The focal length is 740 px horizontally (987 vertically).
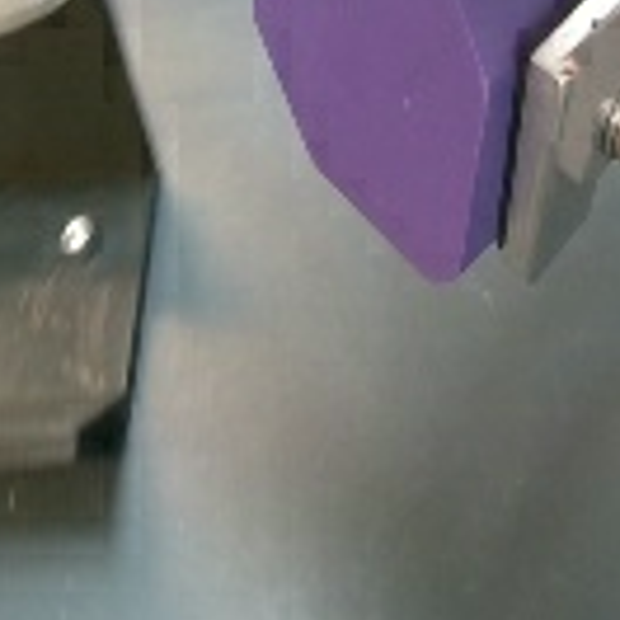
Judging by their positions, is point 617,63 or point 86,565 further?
point 86,565

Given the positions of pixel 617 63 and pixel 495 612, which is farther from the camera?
pixel 495 612

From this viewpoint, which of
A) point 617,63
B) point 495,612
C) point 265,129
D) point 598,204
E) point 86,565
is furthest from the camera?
point 265,129

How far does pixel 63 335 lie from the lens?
0.819 ft

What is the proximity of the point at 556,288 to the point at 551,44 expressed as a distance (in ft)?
0.48

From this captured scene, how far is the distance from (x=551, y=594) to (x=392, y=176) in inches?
4.49

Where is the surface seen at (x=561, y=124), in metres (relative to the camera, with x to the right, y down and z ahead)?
(0.039, -0.022, 0.110)

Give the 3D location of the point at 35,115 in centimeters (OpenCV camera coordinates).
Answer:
(-9.3, -5.0, 25.8)

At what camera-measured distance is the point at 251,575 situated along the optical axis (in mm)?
215

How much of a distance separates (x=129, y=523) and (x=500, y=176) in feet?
0.49

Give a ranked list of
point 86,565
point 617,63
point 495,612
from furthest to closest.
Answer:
point 86,565 → point 495,612 → point 617,63

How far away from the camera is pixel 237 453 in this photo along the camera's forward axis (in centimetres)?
23.2

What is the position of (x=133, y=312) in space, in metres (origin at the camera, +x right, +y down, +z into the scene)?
(-0.058, 0.000, 0.251)

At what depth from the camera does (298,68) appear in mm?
145

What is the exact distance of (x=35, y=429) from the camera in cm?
20.3

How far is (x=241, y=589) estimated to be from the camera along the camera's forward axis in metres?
0.21

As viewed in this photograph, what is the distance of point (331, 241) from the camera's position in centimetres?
26.3

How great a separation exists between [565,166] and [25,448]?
0.15m

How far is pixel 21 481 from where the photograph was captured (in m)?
0.24

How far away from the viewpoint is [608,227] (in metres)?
0.25

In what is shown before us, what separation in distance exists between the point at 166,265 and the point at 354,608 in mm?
114

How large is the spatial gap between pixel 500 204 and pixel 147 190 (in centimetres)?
17.3

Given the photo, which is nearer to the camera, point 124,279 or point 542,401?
point 542,401
